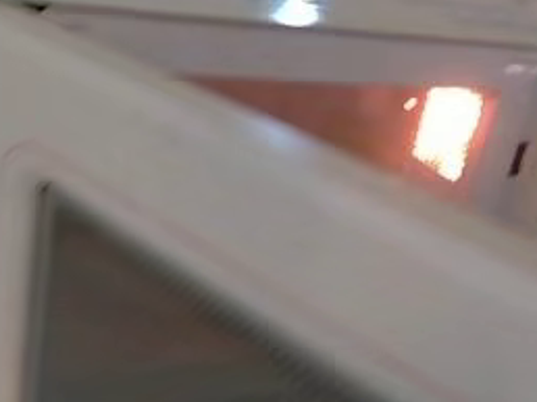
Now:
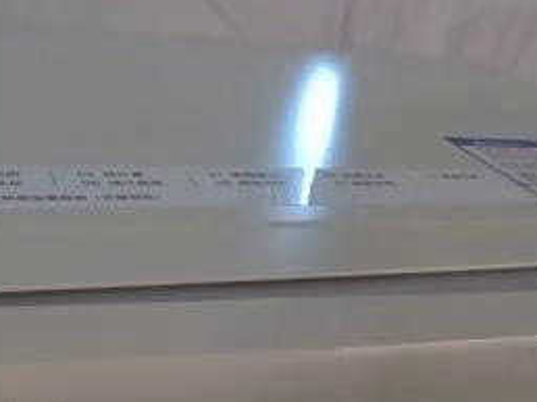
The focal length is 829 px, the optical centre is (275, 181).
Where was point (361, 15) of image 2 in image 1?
out of view
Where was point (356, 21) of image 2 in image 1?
out of view
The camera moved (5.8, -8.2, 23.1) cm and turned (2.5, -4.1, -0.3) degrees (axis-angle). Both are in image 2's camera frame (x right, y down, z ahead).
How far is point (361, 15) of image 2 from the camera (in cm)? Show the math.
In image 1: out of view, so can't triangulate
Depth ≈ 53.4 cm
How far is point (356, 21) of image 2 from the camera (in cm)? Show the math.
In image 1: out of view, so can't triangulate
Depth ≈ 53.4 cm
